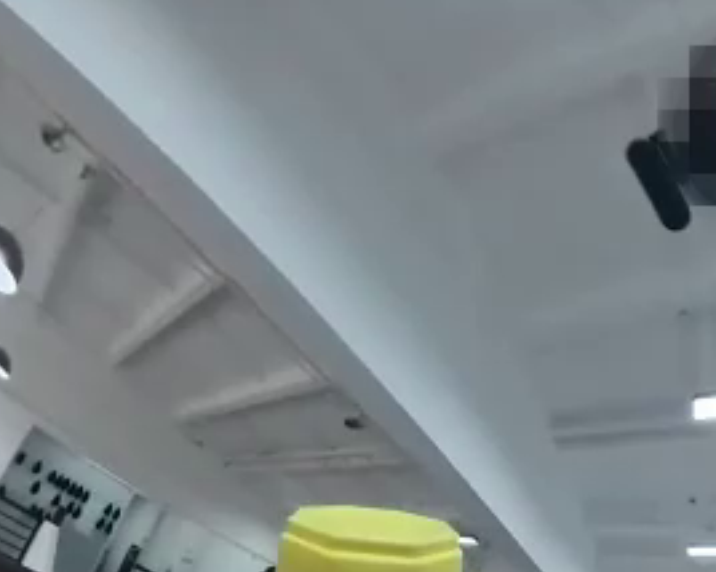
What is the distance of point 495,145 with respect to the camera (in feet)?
8.017

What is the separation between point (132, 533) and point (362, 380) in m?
7.067

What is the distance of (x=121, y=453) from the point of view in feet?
18.347

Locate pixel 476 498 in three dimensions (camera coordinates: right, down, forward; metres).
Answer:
(0.730, 1.222, 2.105)

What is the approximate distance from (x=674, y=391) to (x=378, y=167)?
294.0 cm

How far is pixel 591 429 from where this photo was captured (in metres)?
3.330

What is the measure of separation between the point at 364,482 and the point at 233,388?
2.360 metres

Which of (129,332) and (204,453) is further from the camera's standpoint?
(204,453)

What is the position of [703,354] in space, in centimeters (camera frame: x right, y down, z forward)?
(264.1, 32.6, 255.8)

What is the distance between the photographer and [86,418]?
5.380 m

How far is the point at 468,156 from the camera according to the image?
2531mm

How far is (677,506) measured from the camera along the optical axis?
3437 mm

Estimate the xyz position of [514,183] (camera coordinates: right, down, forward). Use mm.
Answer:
(953, -669, 2529)

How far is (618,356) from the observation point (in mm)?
2885

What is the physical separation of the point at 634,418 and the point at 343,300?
124.78 inches

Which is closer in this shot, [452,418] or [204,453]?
[452,418]

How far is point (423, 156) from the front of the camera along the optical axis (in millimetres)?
2598

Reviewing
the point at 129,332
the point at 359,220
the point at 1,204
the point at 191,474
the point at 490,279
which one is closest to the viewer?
the point at 359,220

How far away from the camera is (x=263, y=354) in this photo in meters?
4.554

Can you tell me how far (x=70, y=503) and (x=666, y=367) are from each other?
862.0 centimetres

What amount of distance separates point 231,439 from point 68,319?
3.171 meters

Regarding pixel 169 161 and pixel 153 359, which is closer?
pixel 169 161

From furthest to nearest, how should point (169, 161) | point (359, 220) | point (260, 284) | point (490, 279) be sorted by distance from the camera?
point (490, 279) > point (359, 220) > point (260, 284) > point (169, 161)
